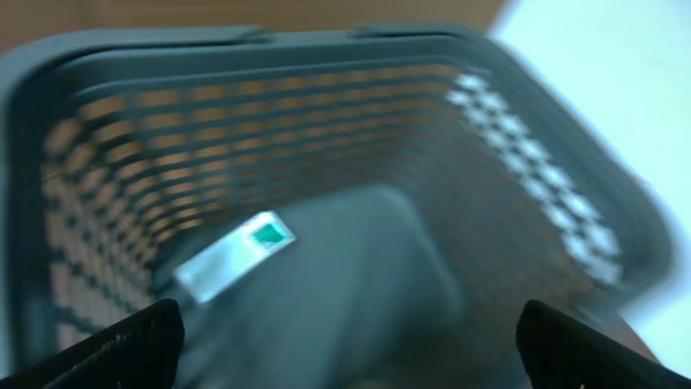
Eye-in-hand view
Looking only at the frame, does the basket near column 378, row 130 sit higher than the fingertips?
Yes.

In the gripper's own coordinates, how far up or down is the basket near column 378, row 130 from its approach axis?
0.047 m down.

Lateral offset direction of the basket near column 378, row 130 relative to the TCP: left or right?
Right.

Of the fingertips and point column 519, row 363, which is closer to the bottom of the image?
Point column 519, row 363.

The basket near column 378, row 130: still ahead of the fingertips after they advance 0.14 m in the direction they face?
Yes.

